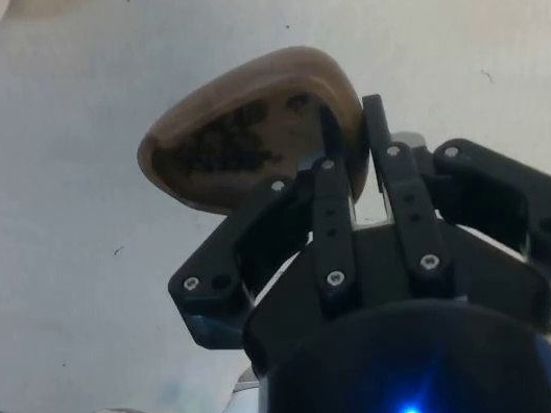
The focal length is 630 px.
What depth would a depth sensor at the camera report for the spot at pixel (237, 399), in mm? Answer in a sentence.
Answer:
Seen from the camera, the spot at pixel (237, 399) lies at a depth of 727 millimetres.
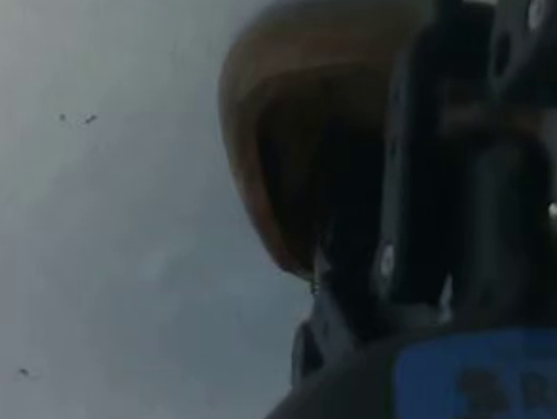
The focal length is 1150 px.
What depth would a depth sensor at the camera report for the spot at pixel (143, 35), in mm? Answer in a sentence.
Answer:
Seen from the camera, the spot at pixel (143, 35) lies at a depth of 274 millimetres.
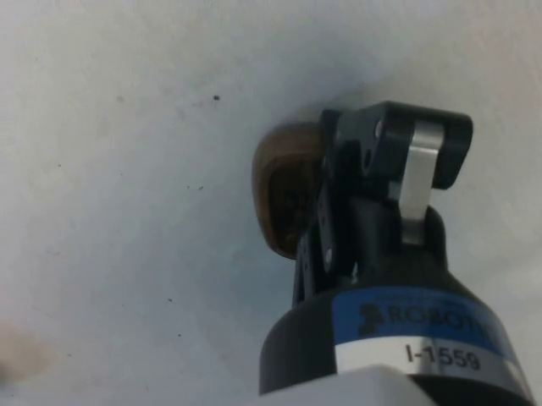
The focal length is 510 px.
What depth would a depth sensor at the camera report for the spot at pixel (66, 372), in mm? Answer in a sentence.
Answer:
Seen from the camera, the spot at pixel (66, 372) lies at a depth of 468 millimetres.
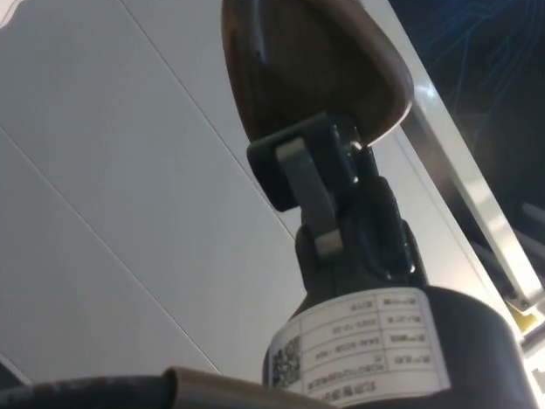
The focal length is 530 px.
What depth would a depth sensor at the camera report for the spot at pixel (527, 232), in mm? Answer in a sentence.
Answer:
Seen from the camera, the spot at pixel (527, 232) lies at a depth of 2988 millimetres.
